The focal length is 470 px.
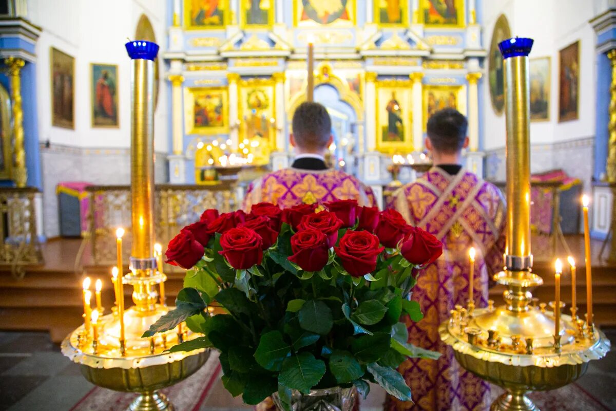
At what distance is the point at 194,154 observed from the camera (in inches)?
510

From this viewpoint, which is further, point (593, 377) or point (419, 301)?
point (593, 377)

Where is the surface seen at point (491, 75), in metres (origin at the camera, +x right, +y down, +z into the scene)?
(4.82, -3.42, 12.37)

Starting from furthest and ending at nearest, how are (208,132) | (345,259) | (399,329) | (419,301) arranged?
(208,132), (419,301), (399,329), (345,259)

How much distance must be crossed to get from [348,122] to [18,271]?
970 centimetres

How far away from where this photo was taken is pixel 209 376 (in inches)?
144

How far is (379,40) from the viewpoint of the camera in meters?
13.0

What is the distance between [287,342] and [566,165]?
9766mm

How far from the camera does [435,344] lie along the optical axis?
2.36m

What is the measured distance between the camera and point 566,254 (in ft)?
20.2

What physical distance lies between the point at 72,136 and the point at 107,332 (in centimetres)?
975

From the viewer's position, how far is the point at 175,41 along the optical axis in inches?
511

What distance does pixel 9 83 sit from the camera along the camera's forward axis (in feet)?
26.3

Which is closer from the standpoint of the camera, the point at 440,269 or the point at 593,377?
the point at 440,269

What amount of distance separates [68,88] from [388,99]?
7774mm

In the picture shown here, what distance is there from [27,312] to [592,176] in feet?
28.5

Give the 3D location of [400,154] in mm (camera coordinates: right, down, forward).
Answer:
(2498, -1377, 12688)

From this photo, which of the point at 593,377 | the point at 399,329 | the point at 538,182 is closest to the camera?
the point at 399,329

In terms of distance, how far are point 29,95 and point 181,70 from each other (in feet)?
17.2

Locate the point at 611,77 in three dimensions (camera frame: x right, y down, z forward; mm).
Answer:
(5042, -2122, 7828)

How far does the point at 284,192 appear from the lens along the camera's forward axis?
2.40 metres

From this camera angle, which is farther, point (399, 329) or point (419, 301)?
point (419, 301)

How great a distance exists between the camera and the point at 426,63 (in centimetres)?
1300
